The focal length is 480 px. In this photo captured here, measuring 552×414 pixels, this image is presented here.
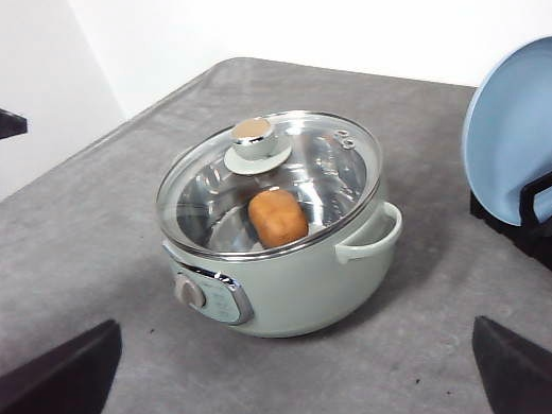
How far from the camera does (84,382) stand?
0.098 m

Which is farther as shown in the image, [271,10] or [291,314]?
[271,10]

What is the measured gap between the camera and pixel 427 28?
80.2 cm

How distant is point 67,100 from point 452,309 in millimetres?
1390

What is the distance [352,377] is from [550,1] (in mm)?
584

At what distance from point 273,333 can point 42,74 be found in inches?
50.72

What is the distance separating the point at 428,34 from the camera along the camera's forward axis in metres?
0.807

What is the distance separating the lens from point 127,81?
153.2 centimetres

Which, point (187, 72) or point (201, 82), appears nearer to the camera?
point (201, 82)

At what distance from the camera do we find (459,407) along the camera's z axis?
402mm

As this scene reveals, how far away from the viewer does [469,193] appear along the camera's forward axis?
0.607m

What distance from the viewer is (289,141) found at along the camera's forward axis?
48.1 centimetres

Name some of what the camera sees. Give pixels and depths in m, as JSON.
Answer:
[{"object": "orange-brown potato", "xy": [278, 218], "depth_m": 0.507}]

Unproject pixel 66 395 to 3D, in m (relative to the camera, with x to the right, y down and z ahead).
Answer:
(-0.040, 0.036, 0.093)

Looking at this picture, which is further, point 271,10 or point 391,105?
point 271,10

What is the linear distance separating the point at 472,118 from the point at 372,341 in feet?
0.810

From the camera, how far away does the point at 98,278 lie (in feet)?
2.122

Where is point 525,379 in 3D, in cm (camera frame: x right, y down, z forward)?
(4.8, 3.3, 9.0)
